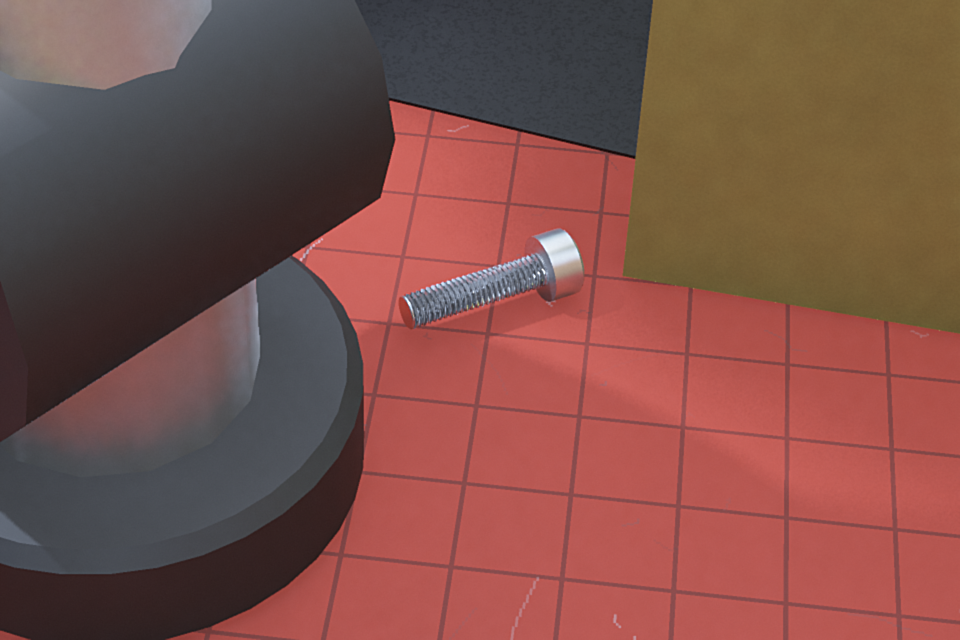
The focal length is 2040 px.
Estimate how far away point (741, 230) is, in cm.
55.8
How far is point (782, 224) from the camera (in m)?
0.553
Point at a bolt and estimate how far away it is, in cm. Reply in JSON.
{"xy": [537, 271], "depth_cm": 56.3}
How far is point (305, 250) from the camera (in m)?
0.584
